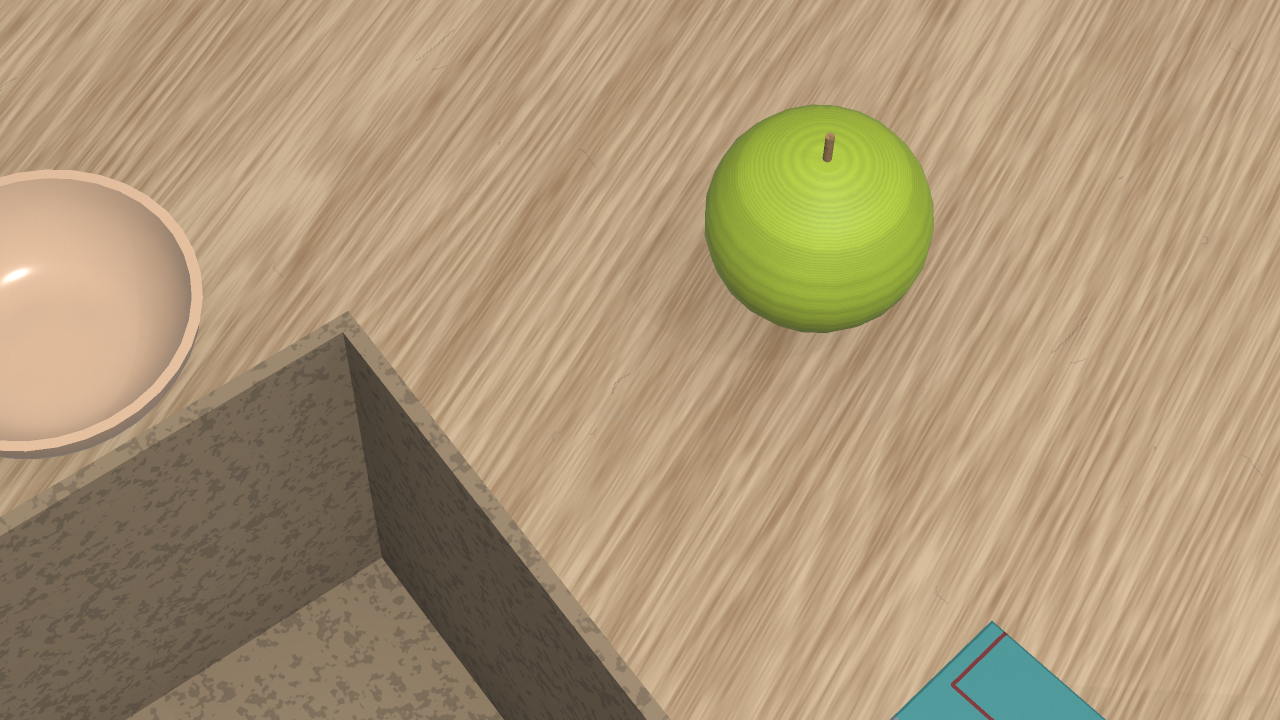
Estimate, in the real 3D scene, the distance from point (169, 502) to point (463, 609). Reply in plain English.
I'd say 0.081 m.
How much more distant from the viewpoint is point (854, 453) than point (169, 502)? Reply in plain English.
0.115 m behind.
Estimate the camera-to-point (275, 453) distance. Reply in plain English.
Around 0.577 m.
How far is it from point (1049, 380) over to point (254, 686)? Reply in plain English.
Roughly 0.235 m.
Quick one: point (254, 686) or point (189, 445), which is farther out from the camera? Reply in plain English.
point (254, 686)
